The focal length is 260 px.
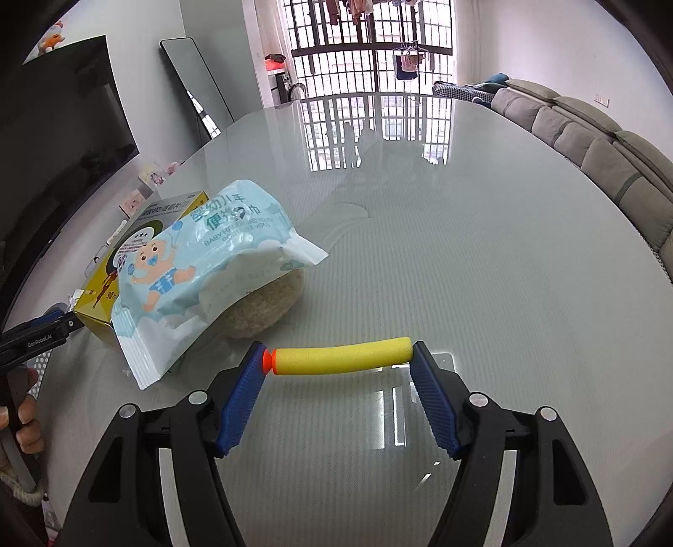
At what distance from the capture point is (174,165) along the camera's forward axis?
1252mm

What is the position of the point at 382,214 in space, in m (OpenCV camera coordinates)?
(0.042, -0.066, 0.229)

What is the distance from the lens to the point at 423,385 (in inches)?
3.82

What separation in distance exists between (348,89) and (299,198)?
384.9 centimetres

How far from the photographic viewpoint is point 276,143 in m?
0.412

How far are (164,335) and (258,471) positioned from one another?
83 mm

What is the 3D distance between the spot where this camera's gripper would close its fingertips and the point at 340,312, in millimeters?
42

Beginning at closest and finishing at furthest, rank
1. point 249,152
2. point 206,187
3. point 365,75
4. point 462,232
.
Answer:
point 462,232
point 206,187
point 249,152
point 365,75

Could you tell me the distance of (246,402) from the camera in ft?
0.285

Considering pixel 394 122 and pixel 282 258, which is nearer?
pixel 282 258

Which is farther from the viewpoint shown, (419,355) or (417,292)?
(417,292)

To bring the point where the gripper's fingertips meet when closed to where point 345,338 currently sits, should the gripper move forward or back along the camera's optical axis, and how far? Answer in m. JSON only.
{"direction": "forward", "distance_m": 0.023}

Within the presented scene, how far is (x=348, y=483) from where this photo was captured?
0.325ft

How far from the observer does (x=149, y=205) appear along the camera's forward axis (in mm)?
167

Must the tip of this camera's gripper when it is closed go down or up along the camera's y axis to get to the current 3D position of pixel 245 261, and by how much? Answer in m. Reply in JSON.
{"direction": "up", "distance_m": 0.047}

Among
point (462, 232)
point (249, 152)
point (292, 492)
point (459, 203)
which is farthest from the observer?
point (249, 152)

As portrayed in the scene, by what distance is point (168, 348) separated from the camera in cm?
8.4

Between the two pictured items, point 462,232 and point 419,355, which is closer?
point 419,355

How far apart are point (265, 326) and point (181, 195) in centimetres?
12.2

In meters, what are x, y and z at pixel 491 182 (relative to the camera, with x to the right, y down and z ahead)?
(0.190, -0.128, 0.260)

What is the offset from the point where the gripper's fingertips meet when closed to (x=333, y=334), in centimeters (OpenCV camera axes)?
(-0.3, -0.8, 2.6)

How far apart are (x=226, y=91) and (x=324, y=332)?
2.306 metres

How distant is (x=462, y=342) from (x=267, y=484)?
0.136 meters

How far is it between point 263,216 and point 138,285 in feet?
0.220

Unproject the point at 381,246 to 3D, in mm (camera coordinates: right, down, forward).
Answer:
(35, -31, 200)

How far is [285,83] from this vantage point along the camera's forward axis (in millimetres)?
2316

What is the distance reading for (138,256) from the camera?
9.2cm
